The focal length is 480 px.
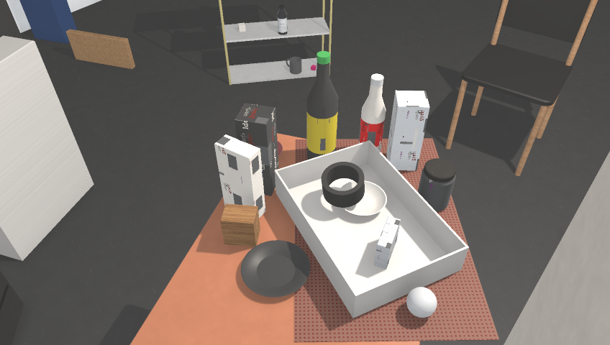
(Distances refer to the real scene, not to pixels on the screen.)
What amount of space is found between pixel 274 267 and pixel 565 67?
2053 mm

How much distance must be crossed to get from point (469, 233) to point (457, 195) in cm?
24.5

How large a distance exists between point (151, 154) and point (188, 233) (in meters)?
0.643

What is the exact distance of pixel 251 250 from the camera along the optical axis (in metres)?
1.032

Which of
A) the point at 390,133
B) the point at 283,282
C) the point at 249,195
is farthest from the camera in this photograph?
the point at 390,133

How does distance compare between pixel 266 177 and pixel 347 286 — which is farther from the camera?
pixel 266 177

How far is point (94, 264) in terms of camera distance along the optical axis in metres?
2.075

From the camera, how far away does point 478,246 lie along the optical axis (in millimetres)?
2138

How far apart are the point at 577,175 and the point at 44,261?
2.589 m

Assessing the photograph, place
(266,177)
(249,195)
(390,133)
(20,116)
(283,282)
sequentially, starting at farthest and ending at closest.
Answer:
(20,116)
(390,133)
(266,177)
(249,195)
(283,282)

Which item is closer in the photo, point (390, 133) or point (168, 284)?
point (168, 284)

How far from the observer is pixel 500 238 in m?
2.171

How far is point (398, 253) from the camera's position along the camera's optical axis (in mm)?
1039

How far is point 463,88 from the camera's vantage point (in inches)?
93.71

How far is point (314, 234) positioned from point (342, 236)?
10.4 cm

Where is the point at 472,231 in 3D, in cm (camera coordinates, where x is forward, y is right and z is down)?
(220.3, 76.4, 27.1)

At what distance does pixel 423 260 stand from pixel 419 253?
0.020 meters

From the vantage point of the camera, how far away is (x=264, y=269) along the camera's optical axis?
1.008 metres

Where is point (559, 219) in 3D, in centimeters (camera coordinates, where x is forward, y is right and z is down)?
(225.6, 119.0, 22.0)

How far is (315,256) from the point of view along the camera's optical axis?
103.4 cm

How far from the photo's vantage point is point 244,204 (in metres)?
1.096

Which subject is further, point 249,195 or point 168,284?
point 249,195

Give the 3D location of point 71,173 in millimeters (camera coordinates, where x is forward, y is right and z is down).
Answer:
(2269, -1098, 5)
